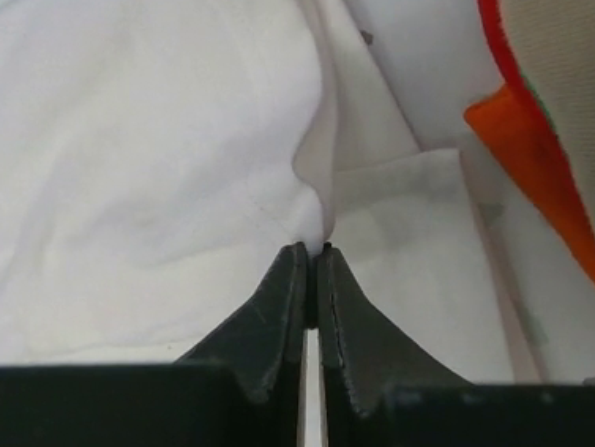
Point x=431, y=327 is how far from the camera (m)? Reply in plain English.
From the lens, point x=431, y=327 is about 0.185 meters away.
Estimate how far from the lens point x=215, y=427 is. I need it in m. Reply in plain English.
The z-distance from the camera to point x=215, y=427 is 0.037 meters.
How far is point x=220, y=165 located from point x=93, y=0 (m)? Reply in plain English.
The Euclidean distance from point x=220, y=165 to point x=93, y=0 measures 0.059 meters.
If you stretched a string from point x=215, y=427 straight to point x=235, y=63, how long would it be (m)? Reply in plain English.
A straight line from point x=215, y=427 to point x=235, y=63 would be 0.144 meters long.
